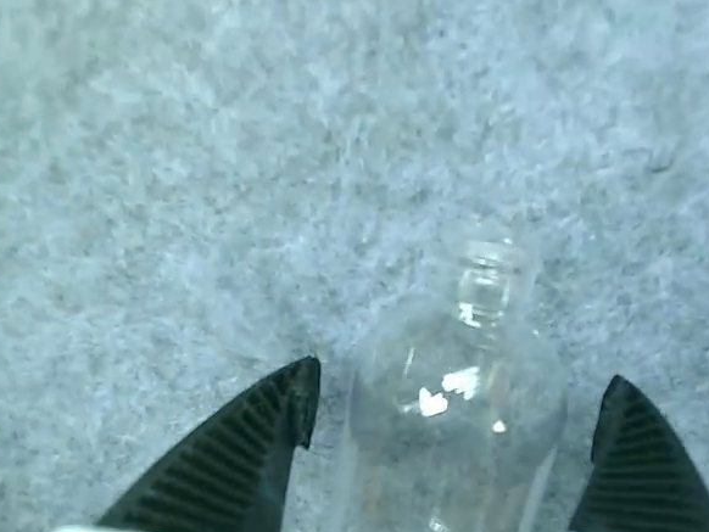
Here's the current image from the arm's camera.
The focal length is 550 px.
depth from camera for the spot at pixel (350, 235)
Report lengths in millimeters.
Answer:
119 mm
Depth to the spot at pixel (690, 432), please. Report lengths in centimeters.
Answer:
12.9 cm
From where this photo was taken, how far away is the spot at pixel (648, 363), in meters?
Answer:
0.124 m
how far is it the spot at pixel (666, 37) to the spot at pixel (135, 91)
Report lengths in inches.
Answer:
4.1 in
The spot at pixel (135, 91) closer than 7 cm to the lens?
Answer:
No
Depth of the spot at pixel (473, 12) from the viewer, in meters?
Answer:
0.105 m
